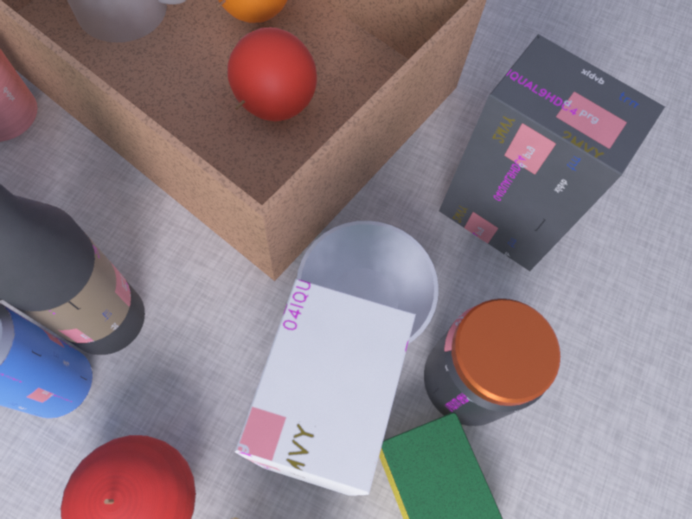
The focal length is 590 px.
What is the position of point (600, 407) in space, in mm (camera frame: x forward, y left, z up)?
(456, -198, -115)

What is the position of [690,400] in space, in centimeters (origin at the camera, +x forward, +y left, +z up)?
(46.2, -27.1, -11.1)

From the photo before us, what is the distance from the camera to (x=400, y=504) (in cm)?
40.4

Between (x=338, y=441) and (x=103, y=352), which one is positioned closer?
(x=338, y=441)

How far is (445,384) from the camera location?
1.281 ft

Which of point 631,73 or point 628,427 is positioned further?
point 631,73

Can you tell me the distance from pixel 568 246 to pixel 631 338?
0.090 meters

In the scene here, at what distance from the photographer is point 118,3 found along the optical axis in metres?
0.520

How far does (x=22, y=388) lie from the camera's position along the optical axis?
0.353 m

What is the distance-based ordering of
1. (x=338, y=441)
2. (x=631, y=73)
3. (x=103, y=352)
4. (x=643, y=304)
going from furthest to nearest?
(x=631, y=73) → (x=643, y=304) → (x=103, y=352) → (x=338, y=441)

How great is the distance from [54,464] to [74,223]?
19.3cm

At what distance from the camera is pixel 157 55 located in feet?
1.831

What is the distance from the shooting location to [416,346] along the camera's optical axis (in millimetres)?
467

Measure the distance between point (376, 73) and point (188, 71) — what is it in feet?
0.585

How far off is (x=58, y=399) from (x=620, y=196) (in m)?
0.486

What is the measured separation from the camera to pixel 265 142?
528 millimetres

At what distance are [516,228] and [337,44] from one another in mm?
261

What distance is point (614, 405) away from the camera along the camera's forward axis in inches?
18.01

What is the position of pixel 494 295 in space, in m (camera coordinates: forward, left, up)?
(0.487, -0.123, -0.030)

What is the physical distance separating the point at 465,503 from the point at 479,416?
0.058m

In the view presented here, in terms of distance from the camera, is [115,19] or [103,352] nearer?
[103,352]

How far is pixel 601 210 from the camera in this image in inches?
20.56

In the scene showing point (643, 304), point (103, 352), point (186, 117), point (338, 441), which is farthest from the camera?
point (186, 117)
